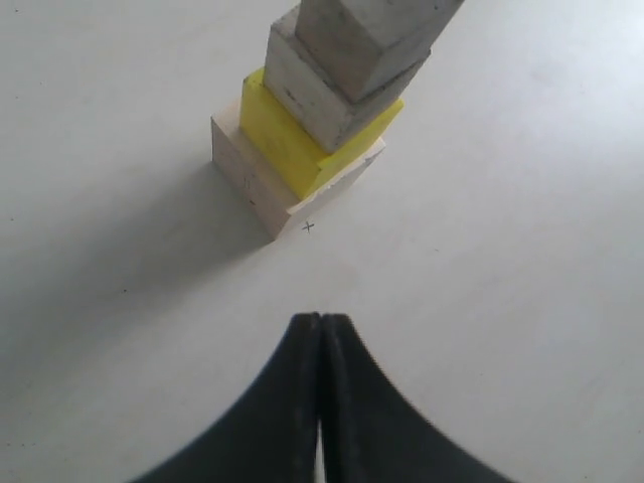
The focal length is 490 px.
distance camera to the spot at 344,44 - 18 cm
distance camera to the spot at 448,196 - 41 cm
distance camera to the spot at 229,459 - 6 cm
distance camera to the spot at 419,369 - 37 cm
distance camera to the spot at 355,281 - 38 cm
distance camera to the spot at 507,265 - 41 cm
